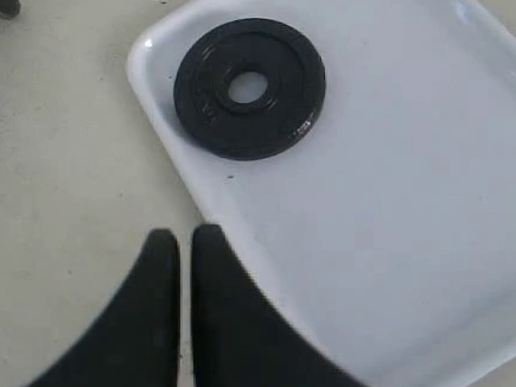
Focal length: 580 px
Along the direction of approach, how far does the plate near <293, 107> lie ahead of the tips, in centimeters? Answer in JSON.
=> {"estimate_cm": 21.5}
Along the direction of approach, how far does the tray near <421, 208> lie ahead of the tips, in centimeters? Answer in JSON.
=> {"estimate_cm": 17.0}
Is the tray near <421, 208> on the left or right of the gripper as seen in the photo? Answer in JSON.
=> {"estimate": "right"}
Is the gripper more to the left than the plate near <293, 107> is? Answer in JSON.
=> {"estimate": true}
